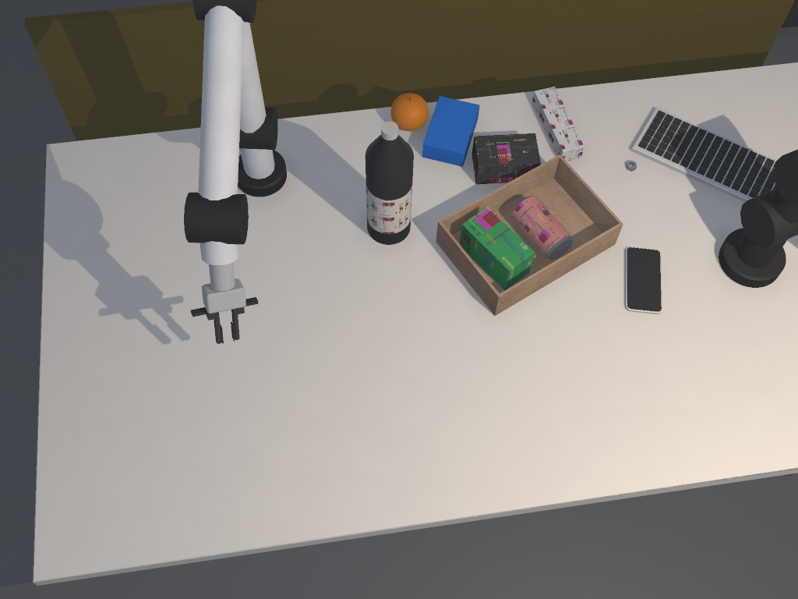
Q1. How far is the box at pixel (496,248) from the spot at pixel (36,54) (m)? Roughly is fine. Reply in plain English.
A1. approx 2.2 metres

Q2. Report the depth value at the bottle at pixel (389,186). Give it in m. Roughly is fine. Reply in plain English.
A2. 1.7 metres, roughly.

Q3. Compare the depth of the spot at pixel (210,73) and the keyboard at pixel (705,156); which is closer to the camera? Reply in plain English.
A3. the spot at pixel (210,73)

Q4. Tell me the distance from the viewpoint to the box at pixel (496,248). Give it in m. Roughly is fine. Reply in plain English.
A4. About 1.8 metres from the camera.

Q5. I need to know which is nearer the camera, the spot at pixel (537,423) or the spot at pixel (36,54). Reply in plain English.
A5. Pretty sure it's the spot at pixel (537,423).

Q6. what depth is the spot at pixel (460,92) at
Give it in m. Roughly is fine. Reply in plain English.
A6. Somewhere near 2.4 metres.

